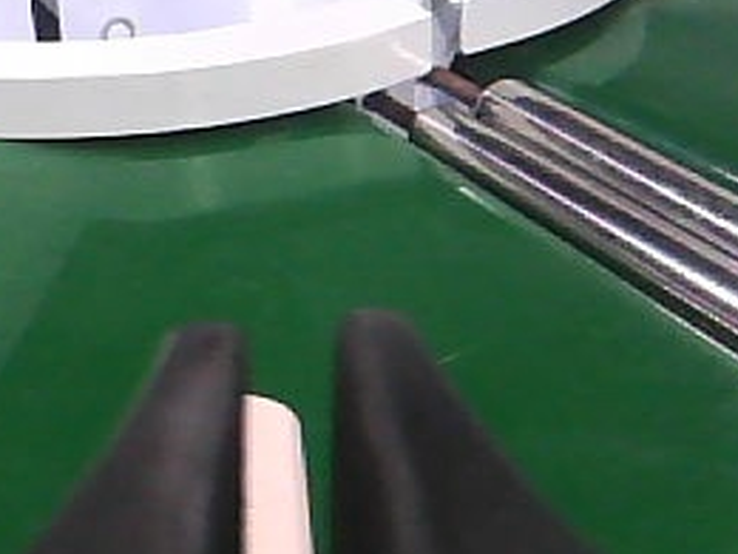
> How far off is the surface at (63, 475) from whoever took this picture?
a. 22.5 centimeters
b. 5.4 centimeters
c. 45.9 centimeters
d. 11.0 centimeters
c.
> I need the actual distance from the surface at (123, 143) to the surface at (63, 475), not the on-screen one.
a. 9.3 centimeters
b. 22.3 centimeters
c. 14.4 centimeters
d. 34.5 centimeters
b.
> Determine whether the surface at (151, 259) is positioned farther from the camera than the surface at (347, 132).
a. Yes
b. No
b.
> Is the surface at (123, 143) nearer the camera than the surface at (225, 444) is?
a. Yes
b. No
b.
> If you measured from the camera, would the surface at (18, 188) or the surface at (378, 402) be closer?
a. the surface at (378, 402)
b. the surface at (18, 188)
a.
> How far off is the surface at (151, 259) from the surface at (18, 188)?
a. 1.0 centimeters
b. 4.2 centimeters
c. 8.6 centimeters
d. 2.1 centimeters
c.
